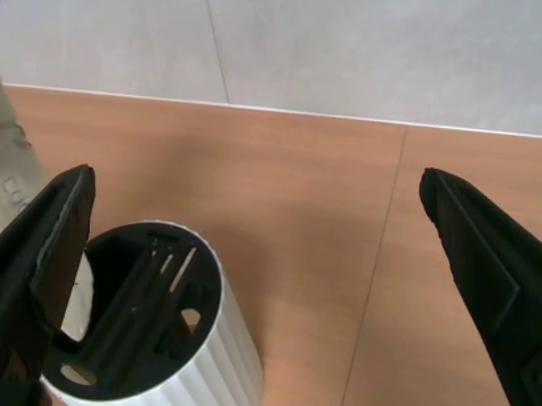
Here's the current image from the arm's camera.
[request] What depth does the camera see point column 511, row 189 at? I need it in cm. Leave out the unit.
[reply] 62.4
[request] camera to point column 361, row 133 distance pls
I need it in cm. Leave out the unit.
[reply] 70.6
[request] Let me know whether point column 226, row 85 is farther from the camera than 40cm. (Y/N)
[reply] Y
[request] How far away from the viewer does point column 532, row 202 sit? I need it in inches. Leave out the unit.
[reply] 23.9
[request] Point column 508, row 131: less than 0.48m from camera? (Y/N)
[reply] N
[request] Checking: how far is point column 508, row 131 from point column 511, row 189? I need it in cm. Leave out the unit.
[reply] 9.6
